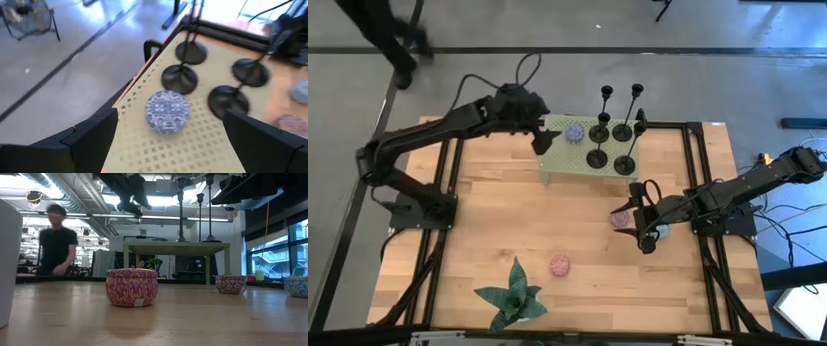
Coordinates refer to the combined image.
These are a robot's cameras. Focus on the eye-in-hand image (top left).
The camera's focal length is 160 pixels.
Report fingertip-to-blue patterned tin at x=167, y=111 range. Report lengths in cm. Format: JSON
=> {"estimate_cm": 10.8}
